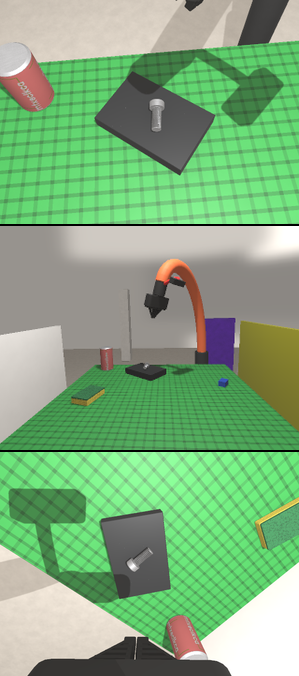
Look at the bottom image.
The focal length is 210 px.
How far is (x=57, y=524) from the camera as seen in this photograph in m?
0.394

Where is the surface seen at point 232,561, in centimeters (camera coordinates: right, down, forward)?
(19.4, -0.5, 48.5)

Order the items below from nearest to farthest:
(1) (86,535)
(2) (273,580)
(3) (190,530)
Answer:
(1) (86,535) → (3) (190,530) → (2) (273,580)

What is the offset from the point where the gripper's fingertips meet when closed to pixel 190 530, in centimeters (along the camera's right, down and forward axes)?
(9.6, -13.5, 25.7)

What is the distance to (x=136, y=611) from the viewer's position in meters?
0.508

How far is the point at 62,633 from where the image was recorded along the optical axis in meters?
1.521

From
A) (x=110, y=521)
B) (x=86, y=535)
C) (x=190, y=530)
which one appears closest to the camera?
(x=110, y=521)

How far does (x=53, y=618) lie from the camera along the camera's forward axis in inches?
57.26

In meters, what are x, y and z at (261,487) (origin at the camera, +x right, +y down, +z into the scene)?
(0.225, -0.153, 0.419)

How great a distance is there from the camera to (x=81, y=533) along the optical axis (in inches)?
16.02

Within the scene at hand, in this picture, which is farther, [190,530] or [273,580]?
[273,580]

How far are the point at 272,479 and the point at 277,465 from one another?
2.6 cm

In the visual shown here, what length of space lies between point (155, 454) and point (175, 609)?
13.73 inches

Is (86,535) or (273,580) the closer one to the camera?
(86,535)

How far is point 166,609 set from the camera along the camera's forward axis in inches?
20.39

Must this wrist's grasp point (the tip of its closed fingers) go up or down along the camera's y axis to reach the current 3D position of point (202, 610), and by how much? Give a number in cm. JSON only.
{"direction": "down", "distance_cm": 5.3}

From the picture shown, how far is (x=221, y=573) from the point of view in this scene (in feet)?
1.626

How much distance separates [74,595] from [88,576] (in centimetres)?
103.9

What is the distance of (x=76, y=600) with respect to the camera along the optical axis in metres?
1.418

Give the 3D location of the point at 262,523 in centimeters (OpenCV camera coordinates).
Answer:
(23.2, -8.3, 42.6)

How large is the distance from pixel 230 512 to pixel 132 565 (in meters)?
0.230

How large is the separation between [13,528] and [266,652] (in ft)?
2.402

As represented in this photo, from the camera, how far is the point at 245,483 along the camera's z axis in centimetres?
41.1

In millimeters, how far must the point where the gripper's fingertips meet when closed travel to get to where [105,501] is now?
286

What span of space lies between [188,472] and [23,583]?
4.262 ft

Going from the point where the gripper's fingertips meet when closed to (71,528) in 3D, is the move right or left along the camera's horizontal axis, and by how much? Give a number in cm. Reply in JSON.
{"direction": "left", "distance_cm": 13.8}

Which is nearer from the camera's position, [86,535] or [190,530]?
[86,535]
